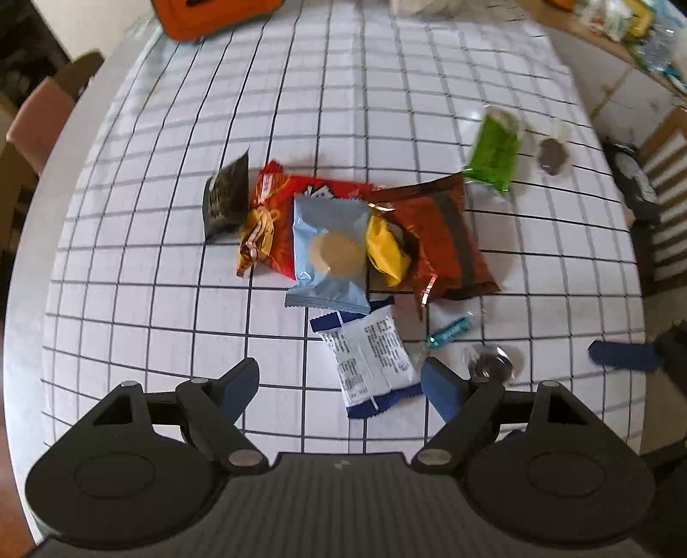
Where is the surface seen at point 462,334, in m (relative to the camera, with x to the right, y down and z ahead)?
(0.095, 0.044, 0.243)

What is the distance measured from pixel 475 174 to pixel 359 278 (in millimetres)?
149

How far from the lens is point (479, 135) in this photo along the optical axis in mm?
271

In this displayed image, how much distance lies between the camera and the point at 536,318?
0.802 feet

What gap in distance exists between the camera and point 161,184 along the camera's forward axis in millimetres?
284

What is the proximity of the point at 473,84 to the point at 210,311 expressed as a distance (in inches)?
15.02

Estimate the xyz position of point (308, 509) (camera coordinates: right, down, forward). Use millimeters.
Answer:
(-6, 41, 46)

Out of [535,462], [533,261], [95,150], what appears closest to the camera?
[535,462]

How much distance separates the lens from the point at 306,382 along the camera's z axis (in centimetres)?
23.5

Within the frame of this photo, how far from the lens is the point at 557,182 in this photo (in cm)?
28.1

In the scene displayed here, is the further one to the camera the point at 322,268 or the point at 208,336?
the point at 208,336

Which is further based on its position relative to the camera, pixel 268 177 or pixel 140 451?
pixel 268 177

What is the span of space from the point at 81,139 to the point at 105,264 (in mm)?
234

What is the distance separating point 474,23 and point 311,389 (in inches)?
22.00

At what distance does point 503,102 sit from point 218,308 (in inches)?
15.04

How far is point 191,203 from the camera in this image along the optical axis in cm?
27.7

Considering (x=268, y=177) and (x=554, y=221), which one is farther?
(x=554, y=221)

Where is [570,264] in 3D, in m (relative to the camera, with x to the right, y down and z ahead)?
(0.219, -0.015, 0.257)

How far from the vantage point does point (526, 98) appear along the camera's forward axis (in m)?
0.315

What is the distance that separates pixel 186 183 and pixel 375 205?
7.50 inches

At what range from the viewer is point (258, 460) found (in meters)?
0.059

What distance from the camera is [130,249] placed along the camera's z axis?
266 mm

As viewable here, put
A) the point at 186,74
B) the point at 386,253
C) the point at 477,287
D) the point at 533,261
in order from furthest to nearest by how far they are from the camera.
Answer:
the point at 186,74
the point at 533,261
the point at 477,287
the point at 386,253
